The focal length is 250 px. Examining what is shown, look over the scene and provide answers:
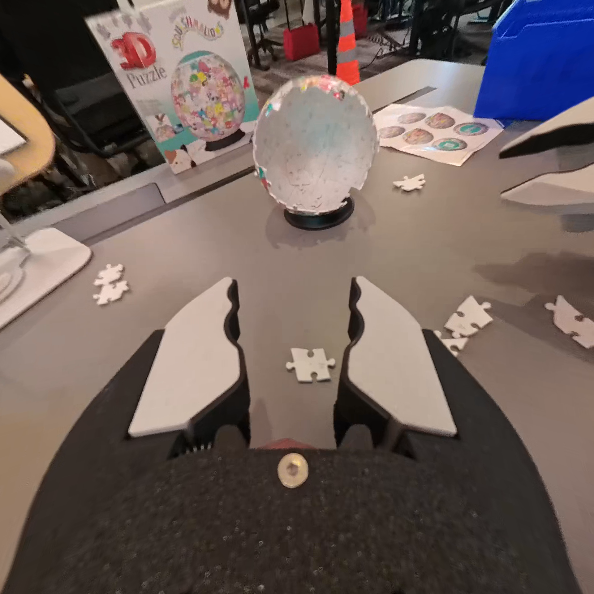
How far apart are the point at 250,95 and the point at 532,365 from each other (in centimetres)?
53.5

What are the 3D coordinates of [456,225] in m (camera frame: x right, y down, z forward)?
(0.171, -0.076, 0.267)

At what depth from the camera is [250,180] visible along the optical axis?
39.8 cm

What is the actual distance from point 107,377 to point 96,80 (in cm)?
162.0

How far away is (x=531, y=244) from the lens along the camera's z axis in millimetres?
238

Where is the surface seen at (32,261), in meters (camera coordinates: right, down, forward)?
(-0.375, -0.050, 0.353)

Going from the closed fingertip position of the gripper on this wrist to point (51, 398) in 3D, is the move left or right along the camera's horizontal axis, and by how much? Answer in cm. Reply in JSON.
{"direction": "left", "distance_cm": 22.0}

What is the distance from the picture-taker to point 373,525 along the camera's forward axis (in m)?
0.042

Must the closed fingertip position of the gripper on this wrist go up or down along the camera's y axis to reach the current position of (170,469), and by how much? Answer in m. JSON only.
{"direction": "down", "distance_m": 0.044}

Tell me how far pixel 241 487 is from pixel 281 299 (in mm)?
206

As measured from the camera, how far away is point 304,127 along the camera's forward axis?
252mm

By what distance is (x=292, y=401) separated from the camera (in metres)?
0.190

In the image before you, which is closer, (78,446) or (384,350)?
(78,446)

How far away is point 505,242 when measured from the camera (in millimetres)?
244

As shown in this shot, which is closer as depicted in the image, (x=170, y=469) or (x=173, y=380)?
(x=170, y=469)

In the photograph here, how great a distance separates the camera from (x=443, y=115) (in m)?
0.410

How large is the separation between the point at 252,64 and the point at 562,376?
5091 millimetres

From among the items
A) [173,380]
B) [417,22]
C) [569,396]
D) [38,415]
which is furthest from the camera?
[417,22]

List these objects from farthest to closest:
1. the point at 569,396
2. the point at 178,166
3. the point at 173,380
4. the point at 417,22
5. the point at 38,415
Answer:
the point at 417,22, the point at 178,166, the point at 38,415, the point at 569,396, the point at 173,380

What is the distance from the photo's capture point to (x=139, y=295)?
0.934 feet

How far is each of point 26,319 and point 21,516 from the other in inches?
8.34

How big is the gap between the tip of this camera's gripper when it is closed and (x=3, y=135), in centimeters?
33.8

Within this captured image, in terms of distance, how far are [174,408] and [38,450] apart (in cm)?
23.9

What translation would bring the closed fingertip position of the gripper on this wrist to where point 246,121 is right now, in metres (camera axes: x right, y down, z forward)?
(-0.091, -0.311, 0.313)

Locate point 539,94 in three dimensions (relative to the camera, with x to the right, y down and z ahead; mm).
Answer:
(329, -275, 338)

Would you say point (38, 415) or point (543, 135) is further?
point (38, 415)

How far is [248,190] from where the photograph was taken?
382 mm
